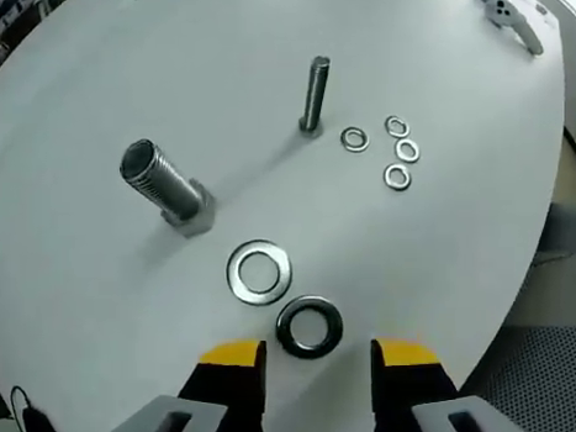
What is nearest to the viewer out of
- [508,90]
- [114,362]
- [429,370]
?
[429,370]

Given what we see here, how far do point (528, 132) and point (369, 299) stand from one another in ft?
0.831

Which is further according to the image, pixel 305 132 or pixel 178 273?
pixel 305 132

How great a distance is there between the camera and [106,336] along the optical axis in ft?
0.421

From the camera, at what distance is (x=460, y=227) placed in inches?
5.84

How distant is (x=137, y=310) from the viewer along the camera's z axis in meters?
0.134

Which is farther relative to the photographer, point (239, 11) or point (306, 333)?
point (239, 11)

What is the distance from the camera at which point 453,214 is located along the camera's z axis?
151mm

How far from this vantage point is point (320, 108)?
141 millimetres

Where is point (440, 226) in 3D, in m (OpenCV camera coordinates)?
(0.099, 0.006, 0.148)

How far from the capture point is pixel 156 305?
0.135 meters

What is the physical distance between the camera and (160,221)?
149 millimetres

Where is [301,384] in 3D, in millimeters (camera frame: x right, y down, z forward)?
(5, 93, 124)

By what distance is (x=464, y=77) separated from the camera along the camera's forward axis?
192 mm

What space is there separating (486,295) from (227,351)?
0.545ft

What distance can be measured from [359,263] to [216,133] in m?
0.124

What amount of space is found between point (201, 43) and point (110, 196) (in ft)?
0.514

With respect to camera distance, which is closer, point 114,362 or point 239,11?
point 114,362

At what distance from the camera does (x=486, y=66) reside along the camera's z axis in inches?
8.01

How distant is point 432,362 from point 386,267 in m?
0.075

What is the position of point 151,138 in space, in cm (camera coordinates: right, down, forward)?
(-10.1, -5.6, 16.6)

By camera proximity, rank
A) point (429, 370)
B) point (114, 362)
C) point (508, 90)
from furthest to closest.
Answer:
point (508, 90) → point (114, 362) → point (429, 370)

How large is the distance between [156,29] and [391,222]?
0.311 meters
